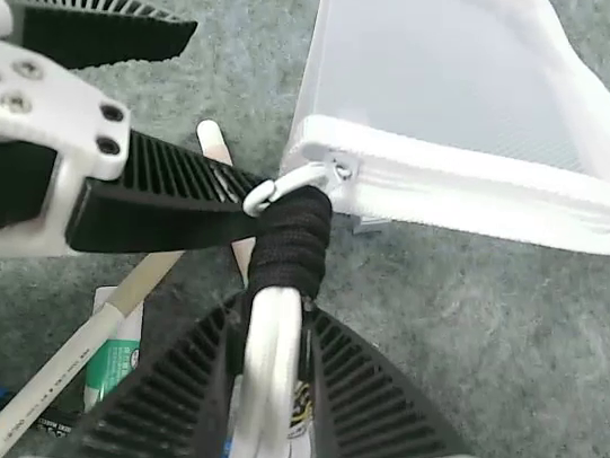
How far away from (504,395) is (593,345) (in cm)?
5.4

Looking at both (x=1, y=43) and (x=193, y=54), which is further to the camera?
(x=193, y=54)

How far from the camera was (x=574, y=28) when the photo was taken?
0.316 metres

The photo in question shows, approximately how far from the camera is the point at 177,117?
0.258m

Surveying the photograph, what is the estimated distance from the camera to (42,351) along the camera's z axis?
0.217 meters

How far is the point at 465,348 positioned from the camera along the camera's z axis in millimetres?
238

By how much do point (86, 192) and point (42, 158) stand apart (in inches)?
0.44

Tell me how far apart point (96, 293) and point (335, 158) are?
0.451ft

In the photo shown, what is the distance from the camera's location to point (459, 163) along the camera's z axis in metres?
0.142

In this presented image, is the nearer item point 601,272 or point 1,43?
point 1,43

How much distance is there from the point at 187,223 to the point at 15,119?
0.045 meters

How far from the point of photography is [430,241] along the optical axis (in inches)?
9.93

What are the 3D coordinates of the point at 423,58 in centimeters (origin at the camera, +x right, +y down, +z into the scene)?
(4.9, -7.0, 21.0)

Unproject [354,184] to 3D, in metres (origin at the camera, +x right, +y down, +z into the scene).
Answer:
(0.015, -0.013, 0.150)

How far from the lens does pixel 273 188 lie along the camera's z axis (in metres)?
0.136

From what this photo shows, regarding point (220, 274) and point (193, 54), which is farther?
point (193, 54)

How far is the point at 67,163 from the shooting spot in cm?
11.1
